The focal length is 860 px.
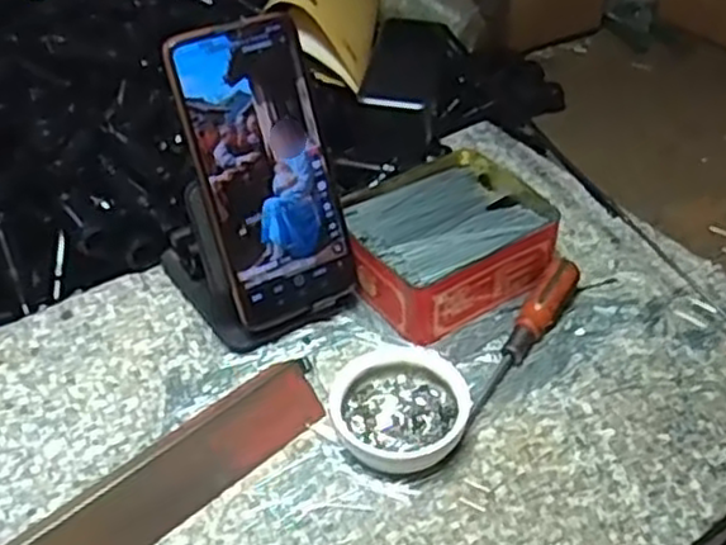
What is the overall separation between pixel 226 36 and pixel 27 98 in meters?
0.194

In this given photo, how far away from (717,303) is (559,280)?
10.8cm

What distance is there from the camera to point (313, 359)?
517 millimetres

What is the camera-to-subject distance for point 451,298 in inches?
20.39

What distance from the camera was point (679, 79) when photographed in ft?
2.754

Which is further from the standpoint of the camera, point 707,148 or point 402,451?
point 707,148

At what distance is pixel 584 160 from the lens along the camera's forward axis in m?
0.729

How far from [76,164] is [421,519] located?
347mm

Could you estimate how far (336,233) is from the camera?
1.715 ft

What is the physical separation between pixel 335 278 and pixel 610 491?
202 mm

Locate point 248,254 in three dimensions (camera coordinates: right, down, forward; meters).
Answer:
(-0.065, -0.010, 0.495)

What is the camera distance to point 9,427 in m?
0.484

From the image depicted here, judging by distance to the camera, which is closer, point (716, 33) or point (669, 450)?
point (669, 450)

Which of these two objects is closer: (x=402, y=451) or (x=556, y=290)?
(x=402, y=451)

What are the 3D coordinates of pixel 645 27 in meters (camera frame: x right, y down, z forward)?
(0.302, -0.262, 0.905)

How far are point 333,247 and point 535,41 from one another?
1.527 ft

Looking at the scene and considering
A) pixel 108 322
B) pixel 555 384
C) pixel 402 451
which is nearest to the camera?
pixel 402 451

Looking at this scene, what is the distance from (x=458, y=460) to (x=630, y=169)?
36.5 cm

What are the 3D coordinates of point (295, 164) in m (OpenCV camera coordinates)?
(-0.039, -0.063, 0.501)

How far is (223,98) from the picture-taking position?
472 millimetres

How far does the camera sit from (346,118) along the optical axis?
25.28 inches

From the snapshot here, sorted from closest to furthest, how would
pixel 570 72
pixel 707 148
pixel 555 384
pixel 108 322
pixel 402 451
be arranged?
pixel 402 451 < pixel 555 384 < pixel 108 322 < pixel 707 148 < pixel 570 72

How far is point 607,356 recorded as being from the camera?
51.2 cm
